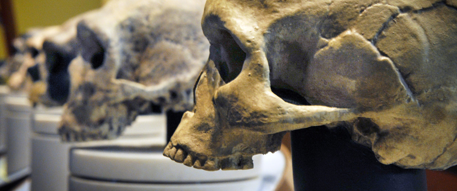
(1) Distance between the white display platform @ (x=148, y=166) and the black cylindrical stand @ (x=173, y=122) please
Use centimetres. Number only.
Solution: 4
